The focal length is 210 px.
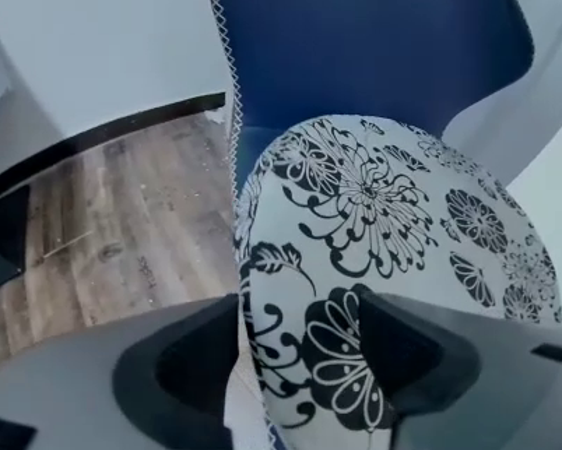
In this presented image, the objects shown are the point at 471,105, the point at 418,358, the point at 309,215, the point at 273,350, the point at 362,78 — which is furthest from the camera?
the point at 471,105

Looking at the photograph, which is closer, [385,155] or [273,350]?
[273,350]

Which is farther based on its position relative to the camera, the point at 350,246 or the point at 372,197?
the point at 372,197

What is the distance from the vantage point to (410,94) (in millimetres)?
228

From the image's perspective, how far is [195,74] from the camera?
762 mm

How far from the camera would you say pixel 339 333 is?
109mm

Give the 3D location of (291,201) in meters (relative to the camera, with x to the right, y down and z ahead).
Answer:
(0.006, -0.014, 0.131)

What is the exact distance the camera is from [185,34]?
61.0cm

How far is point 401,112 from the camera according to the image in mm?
251

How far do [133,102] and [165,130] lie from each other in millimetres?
188

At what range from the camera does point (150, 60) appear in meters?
0.625

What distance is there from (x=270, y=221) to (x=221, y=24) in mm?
185

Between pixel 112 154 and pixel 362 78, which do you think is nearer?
pixel 362 78

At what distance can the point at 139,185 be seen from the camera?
67.8 centimetres

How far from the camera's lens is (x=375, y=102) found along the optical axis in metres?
0.232

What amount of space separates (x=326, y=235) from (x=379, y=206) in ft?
0.252

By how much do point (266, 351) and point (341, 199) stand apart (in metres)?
0.112

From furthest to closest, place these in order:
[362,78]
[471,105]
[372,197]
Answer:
[471,105]
[362,78]
[372,197]

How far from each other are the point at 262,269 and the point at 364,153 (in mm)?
161

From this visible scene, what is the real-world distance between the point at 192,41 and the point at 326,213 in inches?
38.58

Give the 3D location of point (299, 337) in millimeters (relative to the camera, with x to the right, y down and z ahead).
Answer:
(8, 54, 97)

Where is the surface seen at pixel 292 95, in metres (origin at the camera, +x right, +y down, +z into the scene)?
(0.012, -0.146, 0.210)

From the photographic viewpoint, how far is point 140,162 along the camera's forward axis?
2.381ft
